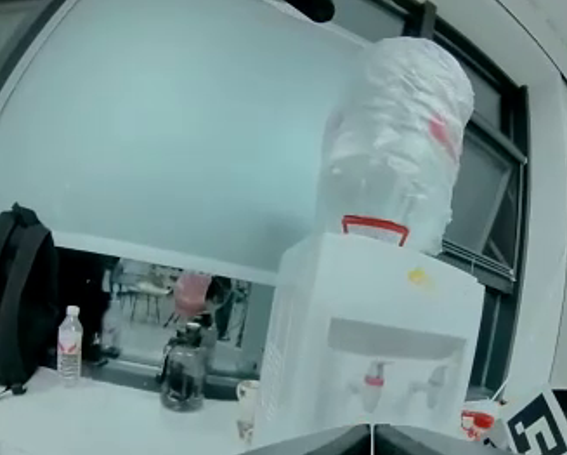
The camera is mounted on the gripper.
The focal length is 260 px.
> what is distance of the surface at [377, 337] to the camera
0.314m
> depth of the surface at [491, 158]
1.319m
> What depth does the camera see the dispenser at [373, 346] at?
0.312m
